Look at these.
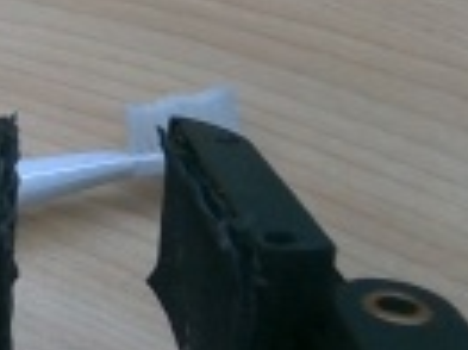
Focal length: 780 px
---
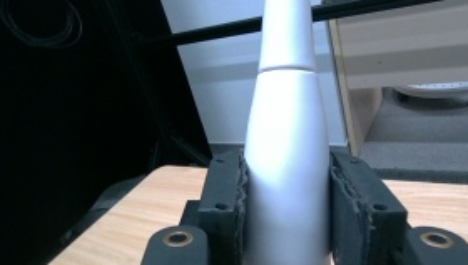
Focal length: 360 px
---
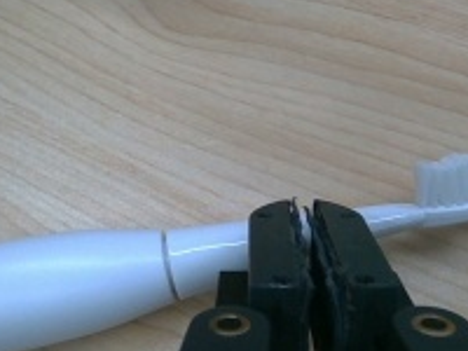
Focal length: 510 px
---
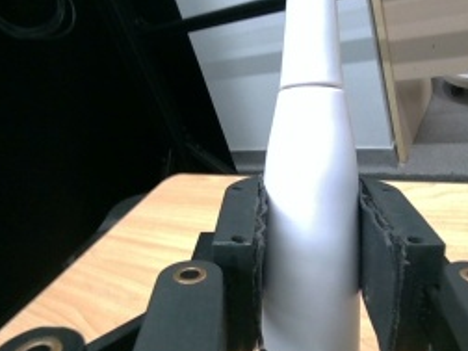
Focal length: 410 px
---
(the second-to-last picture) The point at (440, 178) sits 10cm from the camera.
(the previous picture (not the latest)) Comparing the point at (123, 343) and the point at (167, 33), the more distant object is the point at (167, 33).
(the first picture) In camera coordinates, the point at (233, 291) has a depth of 8cm.
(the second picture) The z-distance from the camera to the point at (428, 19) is 118cm.
